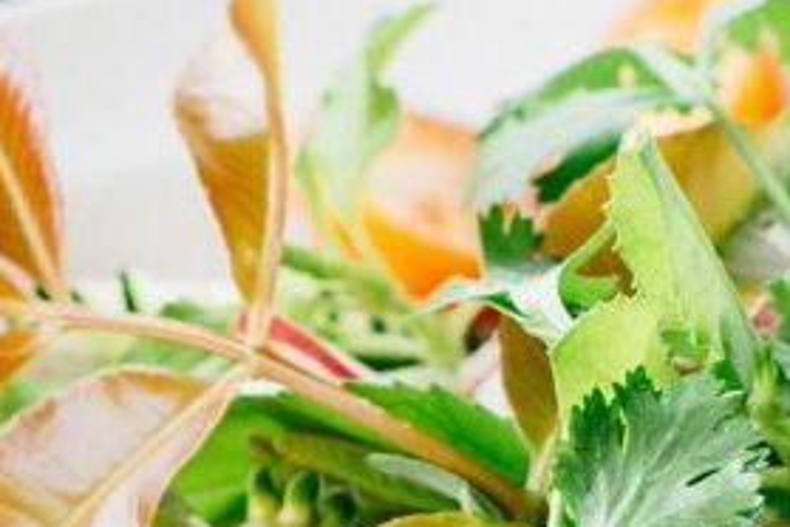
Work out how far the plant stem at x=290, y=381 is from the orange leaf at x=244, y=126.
2.9 cm.
